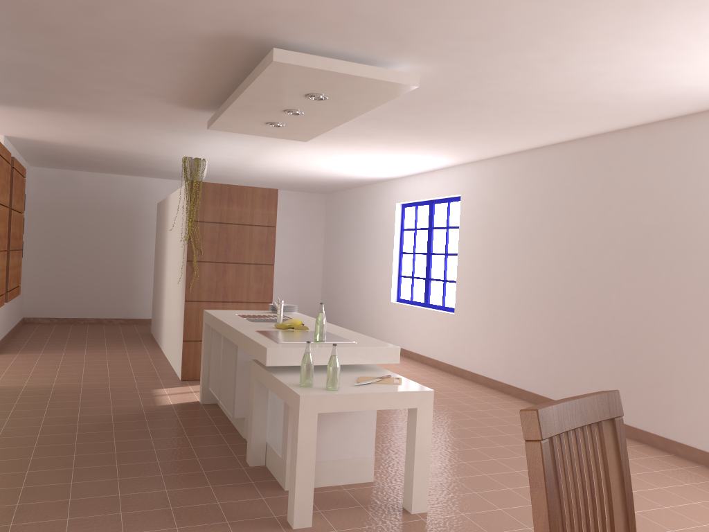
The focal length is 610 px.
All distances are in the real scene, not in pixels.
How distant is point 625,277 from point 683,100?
1.48m

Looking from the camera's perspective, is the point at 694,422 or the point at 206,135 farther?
the point at 206,135

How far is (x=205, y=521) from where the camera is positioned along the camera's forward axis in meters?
2.98

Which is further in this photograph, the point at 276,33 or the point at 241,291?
the point at 241,291

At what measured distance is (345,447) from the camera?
140 inches

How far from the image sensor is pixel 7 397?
5.12 m

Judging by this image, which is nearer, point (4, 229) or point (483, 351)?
point (4, 229)

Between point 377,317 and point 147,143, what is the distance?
165 inches

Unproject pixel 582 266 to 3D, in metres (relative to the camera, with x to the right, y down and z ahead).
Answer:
(2.02, 0.00, 5.45)

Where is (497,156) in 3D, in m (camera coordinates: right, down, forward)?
(1.56, -1.19, 6.68)

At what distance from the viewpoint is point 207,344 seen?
17.3ft

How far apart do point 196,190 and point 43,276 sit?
16.8 ft

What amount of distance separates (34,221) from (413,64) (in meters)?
8.18

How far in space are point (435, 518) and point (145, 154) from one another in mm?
6209

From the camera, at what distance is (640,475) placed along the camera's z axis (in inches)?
157

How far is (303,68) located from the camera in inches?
135

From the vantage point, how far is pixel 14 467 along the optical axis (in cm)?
355

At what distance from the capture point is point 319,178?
30.6 ft

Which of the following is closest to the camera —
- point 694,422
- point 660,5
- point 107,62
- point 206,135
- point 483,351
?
point 660,5

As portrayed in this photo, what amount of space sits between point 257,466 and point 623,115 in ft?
11.9

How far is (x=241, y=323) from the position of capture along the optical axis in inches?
175

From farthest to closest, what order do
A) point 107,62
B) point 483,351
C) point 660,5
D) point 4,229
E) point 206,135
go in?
1. point 483,351
2. point 206,135
3. point 4,229
4. point 107,62
5. point 660,5

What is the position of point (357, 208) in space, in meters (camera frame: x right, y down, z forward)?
(0.05, -0.96, 10.24)
